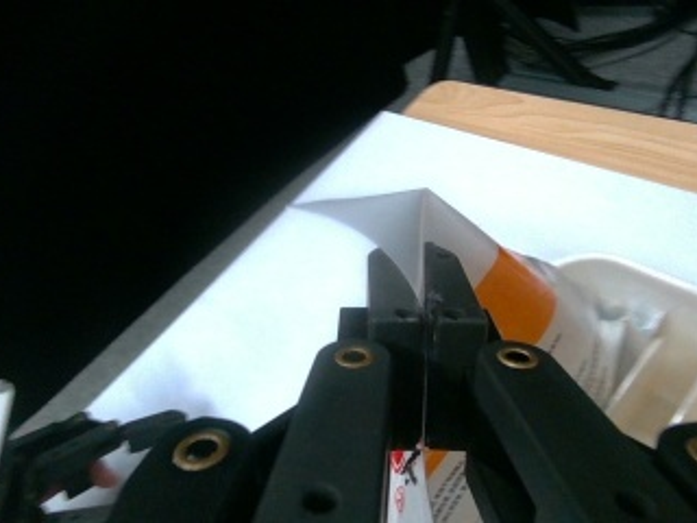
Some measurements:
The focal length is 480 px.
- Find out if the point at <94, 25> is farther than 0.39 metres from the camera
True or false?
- True.
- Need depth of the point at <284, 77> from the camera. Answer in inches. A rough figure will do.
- 44 inches.
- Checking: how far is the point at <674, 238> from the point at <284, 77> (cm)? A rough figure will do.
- 99 centimetres.
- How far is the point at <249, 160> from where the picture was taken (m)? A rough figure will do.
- 1.14 metres.
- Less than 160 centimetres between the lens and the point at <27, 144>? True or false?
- True.
